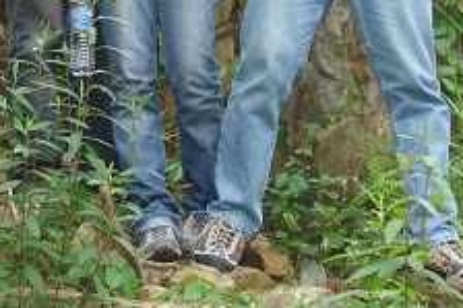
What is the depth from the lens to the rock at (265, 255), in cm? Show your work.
Edges: (245, 247), (294, 271)
True span parallel to the image plane: about 16.9 cm
Span in the image = sqrt((294 - 245)^2 + (271 - 247)^2) = 55 px
Focal length: about 1200 px
Distance = focal length * true span / span in the image = 1200 * 16.9 / 55 = 368.7 cm
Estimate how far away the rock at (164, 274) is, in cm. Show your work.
Edges: (140, 266), (182, 267)
True span parallel to the image plane: about 11.5 cm
Span in the image = sqrt((182 - 140)^2 + (267 - 266)^2) = 42 px
Distance = focal length * true span / span in the image = 1200 * 11.5 / 42 = 328.6 cm
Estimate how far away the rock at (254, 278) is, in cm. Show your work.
Edges: (232, 278), (275, 282)
True span parallel to the image plane: about 12.6 cm
Span in the image = sqrt((275 - 232)^2 + (282 - 278)^2) = 43 px
Distance = focal length * true span / span in the image = 1200 * 12.6 / 43 = 351.6 cm
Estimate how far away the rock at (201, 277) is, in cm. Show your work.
Edges: (174, 278), (234, 285)
True span parallel to the image plane: about 16.3 cm
Span in the image = sqrt((234 - 174)^2 + (285 - 278)^2) = 60 px
Distance = focal length * true span / span in the image = 1200 * 16.3 / 60 = 326.0 cm
